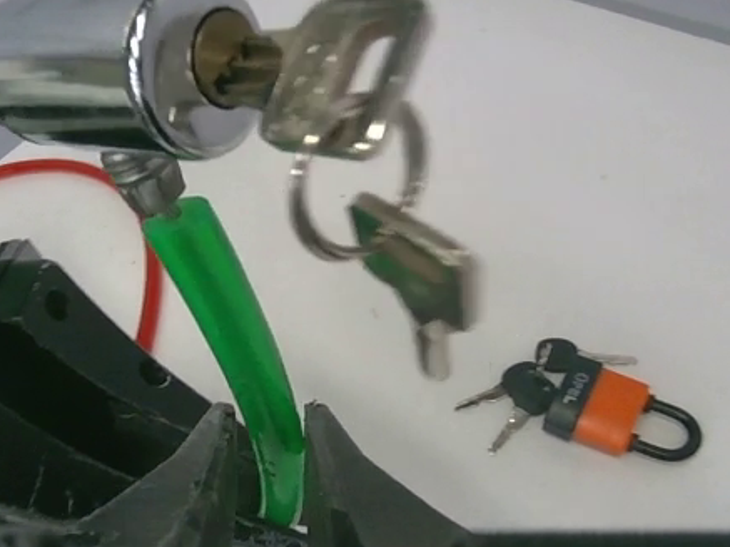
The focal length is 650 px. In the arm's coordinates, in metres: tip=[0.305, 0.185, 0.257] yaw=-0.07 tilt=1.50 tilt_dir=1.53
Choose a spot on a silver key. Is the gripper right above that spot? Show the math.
Silver key: pixel (326, 49)
Where the gripper would land: (271, 416)
Error right in the image ≈ 0.036 m
Error up in the image ≈ 0.011 m
Image right, in the arm's axes = (cos(yaw), sin(yaw)) = (cos(-0.07), sin(-0.07)) = (0.998, -0.070)
Image up, in the arm's axes = (-sin(yaw), cos(yaw)) = (0.070, 0.998)
Move = error right × image right + error up × image up = 0.036 × (0.998, -0.070) + 0.011 × (0.070, 0.998) = (0.037, 0.008) m
Target = tip + move = (0.305, 0.185) + (0.037, 0.008) = (0.342, 0.193) m
Length of the move = √(0.037² + 0.008²) = 0.038 m
Lined up (within 0.02 m)? 0.038 ≥ 0.02, so no
